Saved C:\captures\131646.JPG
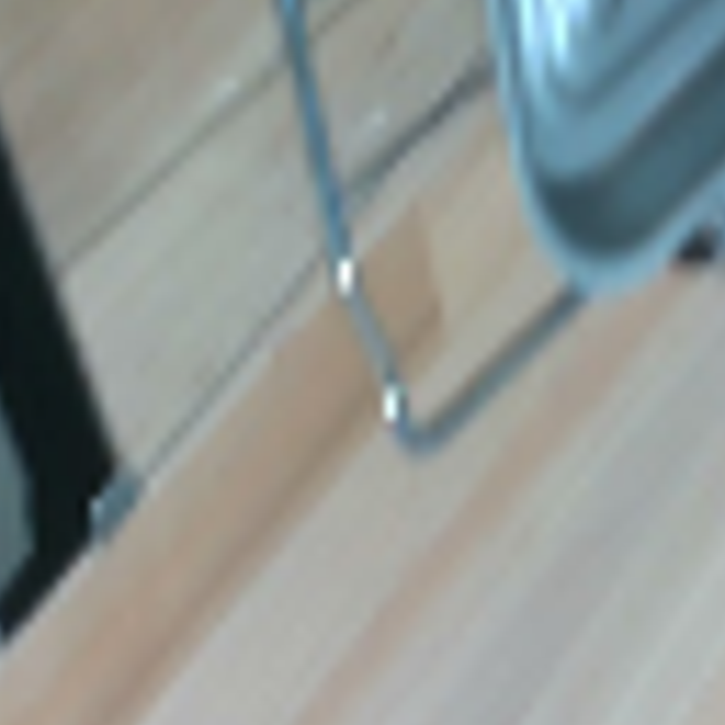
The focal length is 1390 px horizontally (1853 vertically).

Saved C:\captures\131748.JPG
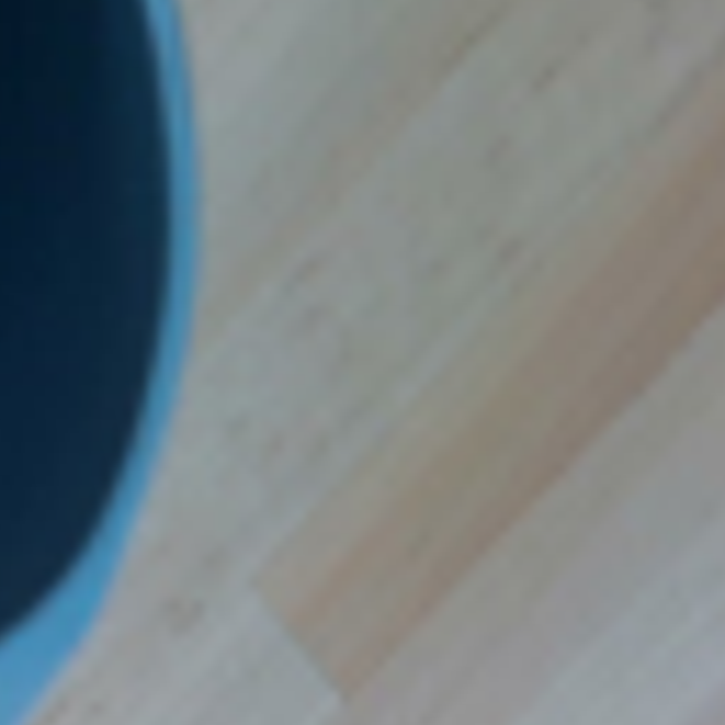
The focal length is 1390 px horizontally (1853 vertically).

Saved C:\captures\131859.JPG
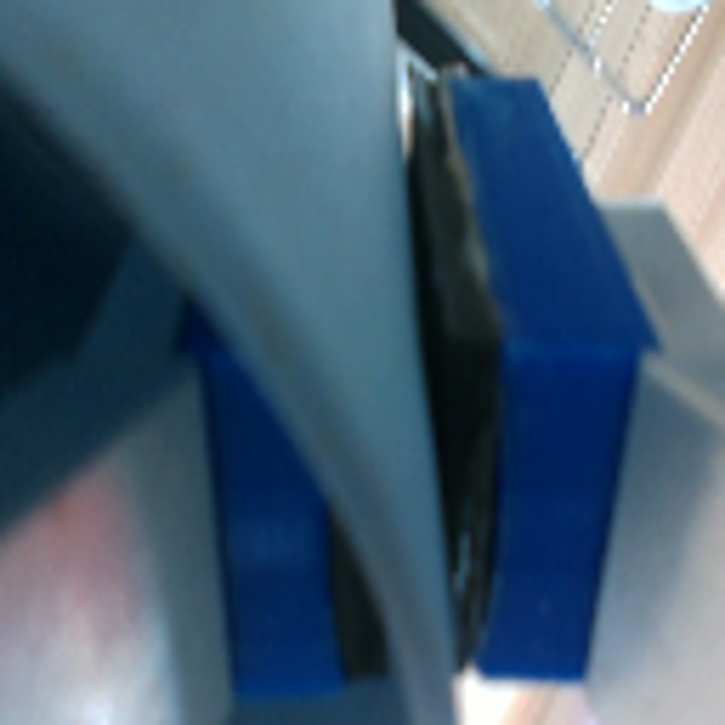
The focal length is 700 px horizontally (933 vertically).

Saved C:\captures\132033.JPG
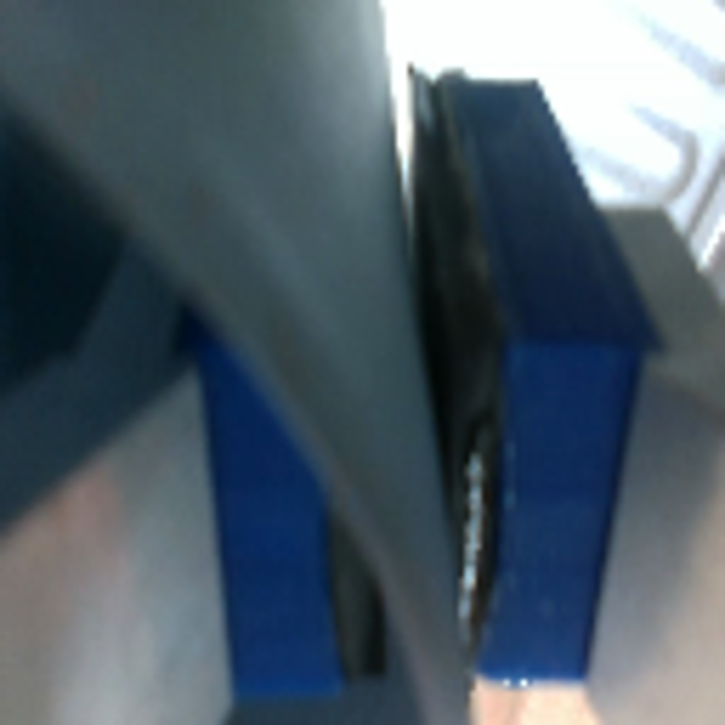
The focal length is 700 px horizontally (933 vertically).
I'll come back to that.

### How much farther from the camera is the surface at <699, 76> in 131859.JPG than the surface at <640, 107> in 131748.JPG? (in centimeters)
14.7 cm

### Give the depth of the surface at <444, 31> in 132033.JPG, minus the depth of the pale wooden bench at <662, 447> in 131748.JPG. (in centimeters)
-4.7 cm

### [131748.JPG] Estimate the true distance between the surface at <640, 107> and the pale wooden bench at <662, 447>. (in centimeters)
5.9 cm

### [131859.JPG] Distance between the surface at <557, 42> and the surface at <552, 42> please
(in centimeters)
0.3 cm

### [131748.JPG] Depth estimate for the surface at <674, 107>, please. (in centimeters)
23.2 cm

